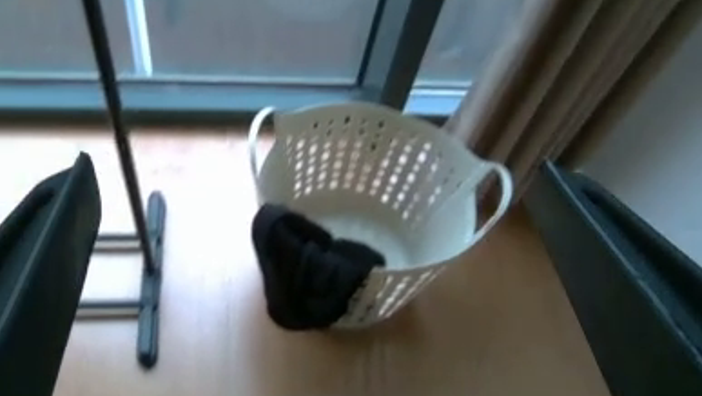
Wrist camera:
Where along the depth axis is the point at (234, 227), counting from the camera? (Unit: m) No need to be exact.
1.34m
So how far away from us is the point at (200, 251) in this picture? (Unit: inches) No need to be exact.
51in
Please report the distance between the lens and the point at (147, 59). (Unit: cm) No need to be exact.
134cm
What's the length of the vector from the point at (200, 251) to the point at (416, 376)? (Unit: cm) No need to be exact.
54cm
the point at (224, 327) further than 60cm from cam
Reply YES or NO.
YES
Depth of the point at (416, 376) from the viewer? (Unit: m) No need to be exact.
1.28m
